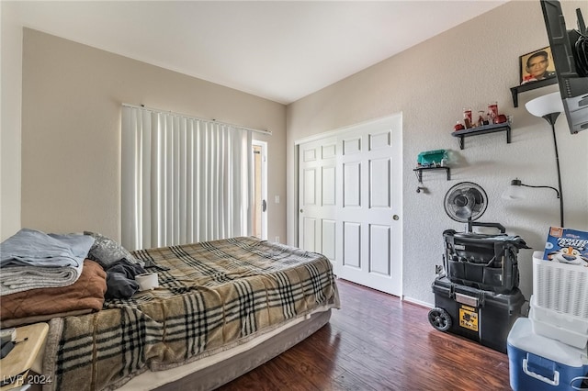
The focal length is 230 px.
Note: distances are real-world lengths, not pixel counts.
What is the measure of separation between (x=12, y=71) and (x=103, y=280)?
2.10 m

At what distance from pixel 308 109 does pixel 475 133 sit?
2.33 meters

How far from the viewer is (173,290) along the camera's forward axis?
1.48 metres

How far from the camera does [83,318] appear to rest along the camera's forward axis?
1034 mm

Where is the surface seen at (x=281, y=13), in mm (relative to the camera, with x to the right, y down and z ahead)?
(-107, -1578, 2020)

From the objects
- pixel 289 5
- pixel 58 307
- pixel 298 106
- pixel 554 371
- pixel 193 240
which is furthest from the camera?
pixel 298 106

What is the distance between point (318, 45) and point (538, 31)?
1.79 m

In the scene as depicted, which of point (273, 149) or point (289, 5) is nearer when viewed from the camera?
point (289, 5)

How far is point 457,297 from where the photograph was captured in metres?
1.89

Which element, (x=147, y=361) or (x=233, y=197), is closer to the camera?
(x=147, y=361)

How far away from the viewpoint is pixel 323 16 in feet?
6.73

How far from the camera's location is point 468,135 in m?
2.13

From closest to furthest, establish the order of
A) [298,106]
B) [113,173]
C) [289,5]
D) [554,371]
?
[554,371], [289,5], [113,173], [298,106]

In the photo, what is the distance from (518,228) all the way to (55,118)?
170 inches

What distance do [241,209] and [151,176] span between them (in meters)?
1.25

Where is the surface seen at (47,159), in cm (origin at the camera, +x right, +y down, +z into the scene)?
(-239, -35, 226)

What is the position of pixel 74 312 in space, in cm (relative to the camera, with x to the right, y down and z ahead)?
(-99, 53, 105)

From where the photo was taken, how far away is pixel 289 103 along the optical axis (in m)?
4.09

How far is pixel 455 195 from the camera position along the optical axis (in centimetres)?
210

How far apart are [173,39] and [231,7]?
2.74 ft

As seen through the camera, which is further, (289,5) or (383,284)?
(383,284)

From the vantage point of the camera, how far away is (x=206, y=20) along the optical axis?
2.11m

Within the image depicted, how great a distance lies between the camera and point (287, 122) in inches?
163
